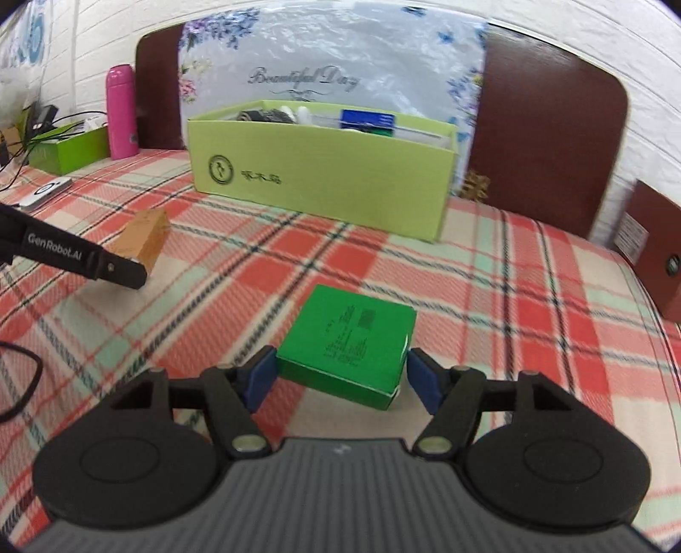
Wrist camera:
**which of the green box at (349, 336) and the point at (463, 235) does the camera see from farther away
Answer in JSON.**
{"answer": "point at (463, 235)"}

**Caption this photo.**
Gripper reaching for a small box

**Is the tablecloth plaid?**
Yes, the tablecloth has a plaid pattern.

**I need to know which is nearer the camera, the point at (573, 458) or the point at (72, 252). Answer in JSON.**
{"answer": "point at (573, 458)"}

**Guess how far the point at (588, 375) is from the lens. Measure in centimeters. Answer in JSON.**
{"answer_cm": 16.5}

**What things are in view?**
A black gripper, a small green box, a long light green box holding various items, a pink bottle, a tan block, a black arm labelled GenRobot, a brown box and dark brown chair backs or panels are around a plaid-covered table.

